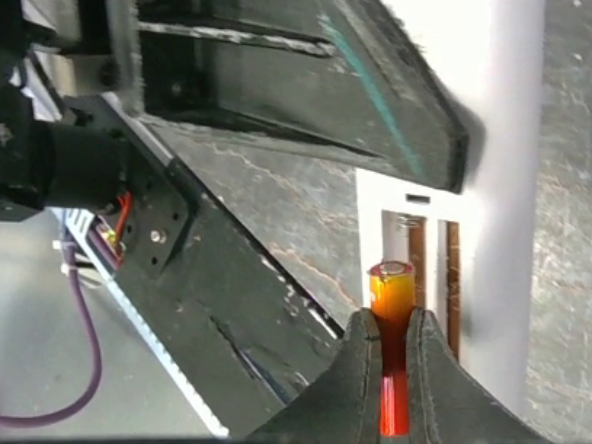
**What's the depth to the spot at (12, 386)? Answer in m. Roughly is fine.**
0.65 m, roughly.

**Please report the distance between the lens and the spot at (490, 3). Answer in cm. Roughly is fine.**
12 cm.

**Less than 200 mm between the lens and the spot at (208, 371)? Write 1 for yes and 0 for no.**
0

